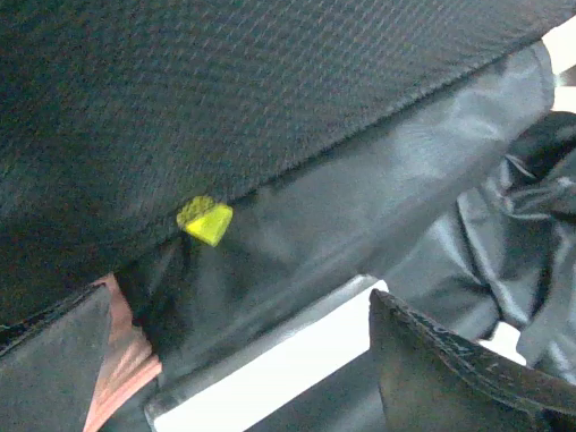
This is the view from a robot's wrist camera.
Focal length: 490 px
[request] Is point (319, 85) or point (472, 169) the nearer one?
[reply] Point (319, 85)
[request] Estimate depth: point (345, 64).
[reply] 17.8 cm
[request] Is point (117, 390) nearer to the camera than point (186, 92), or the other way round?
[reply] Point (186, 92)
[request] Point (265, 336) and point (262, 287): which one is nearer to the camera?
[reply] Point (262, 287)
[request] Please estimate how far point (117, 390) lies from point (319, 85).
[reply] 13.0 cm
